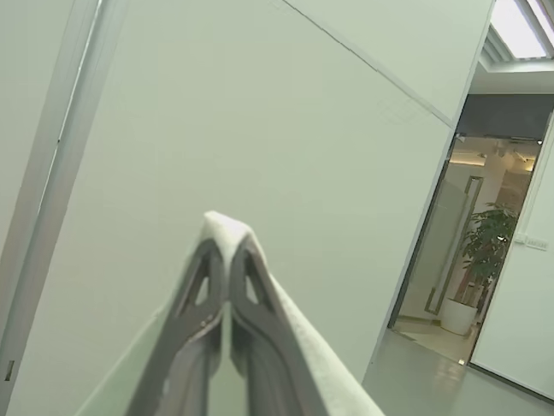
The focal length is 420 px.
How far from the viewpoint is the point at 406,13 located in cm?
110.8

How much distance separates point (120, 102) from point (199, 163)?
0.183m

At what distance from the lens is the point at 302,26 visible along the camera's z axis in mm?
888

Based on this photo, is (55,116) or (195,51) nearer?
(55,116)

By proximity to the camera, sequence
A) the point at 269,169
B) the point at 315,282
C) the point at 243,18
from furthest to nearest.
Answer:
the point at 315,282, the point at 269,169, the point at 243,18

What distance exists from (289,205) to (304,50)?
0.328 m

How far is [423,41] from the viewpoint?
1182mm

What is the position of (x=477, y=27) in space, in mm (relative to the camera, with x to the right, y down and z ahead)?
(580, -526, 1335)

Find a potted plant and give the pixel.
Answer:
(486, 251)

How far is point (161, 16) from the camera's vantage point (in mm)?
675

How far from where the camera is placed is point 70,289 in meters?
0.645

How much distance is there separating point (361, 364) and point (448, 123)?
74.8cm

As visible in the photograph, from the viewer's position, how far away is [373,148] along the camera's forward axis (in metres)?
1.122

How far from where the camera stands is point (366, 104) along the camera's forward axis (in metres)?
1.072

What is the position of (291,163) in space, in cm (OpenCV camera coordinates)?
(3.1, -9.6, 93.8)

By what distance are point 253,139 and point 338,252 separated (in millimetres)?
413

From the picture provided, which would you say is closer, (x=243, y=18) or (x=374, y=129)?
(x=243, y=18)

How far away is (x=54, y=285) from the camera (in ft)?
2.054
